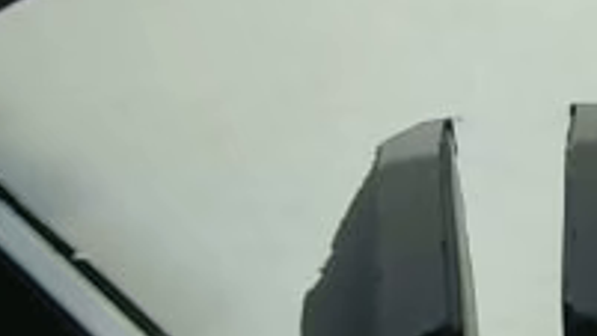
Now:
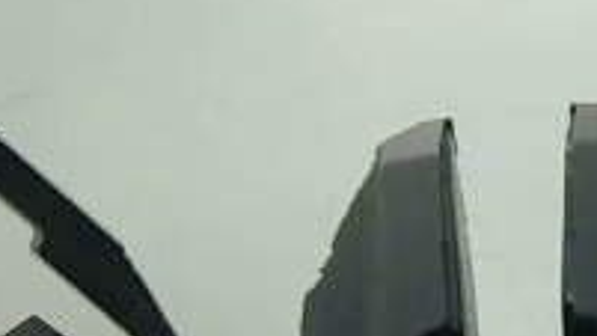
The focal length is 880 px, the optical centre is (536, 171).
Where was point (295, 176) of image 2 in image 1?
[288, 50]
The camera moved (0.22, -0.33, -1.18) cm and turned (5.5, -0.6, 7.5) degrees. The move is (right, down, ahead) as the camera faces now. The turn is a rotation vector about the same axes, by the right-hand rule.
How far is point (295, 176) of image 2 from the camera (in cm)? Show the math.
In image 1: (288, 50)
Lens distortion: small
Without the rotation = (288, 50) rotated by (-5.5, 0.6, -7.5) degrees = (292, 168)
Shift in y = 168 − 176 = -8 px, too small to triangulate
Depth ≈ 30.7 cm
